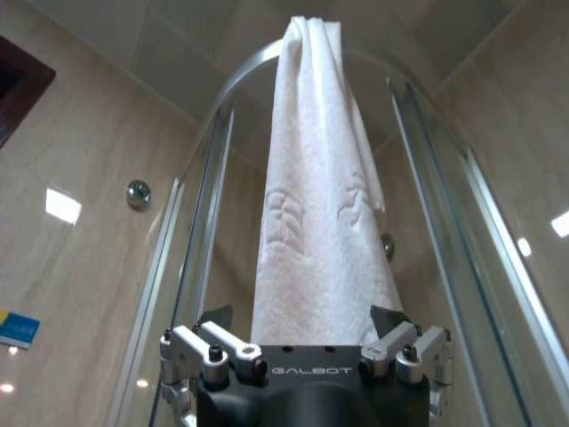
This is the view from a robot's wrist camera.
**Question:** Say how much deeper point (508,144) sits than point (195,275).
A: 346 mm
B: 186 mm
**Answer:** A: 346 mm

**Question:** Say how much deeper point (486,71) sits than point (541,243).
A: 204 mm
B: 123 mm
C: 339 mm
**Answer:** C: 339 mm

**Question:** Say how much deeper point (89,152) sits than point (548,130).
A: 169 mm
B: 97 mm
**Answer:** A: 169 mm

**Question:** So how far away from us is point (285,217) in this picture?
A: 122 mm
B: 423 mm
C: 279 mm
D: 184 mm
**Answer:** B: 423 mm

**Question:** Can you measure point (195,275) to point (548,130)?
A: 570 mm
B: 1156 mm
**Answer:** B: 1156 mm

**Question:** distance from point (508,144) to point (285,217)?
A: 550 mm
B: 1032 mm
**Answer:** B: 1032 mm

